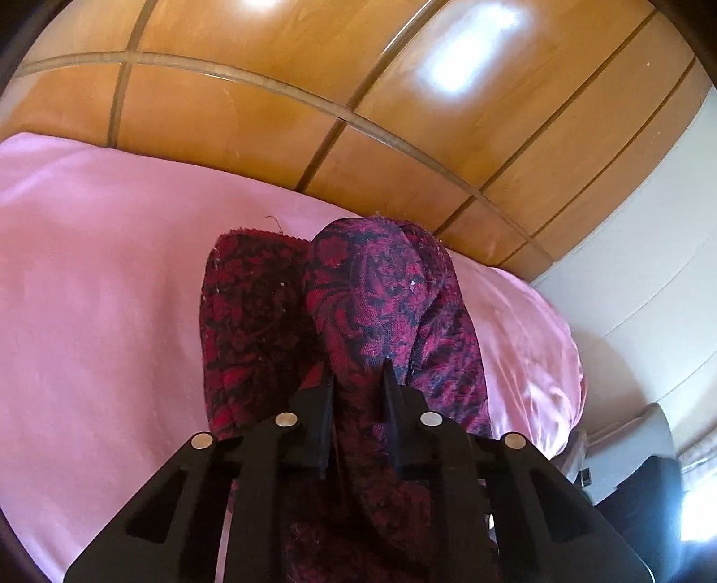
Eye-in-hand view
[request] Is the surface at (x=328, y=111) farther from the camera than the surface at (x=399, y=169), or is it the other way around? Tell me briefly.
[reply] Looks like the surface at (x=399, y=169).
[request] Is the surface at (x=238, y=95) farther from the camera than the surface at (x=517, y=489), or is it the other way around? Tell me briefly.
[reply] Looks like the surface at (x=238, y=95).
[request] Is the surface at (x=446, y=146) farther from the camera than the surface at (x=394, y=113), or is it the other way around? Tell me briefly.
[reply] Looks like the surface at (x=446, y=146).
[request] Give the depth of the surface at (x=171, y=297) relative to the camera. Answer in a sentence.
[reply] That's 198 mm.
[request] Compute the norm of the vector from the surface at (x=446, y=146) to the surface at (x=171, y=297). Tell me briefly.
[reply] About 505 mm, straight-line.
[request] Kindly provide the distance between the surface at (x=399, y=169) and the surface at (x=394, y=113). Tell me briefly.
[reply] 120 mm or so.
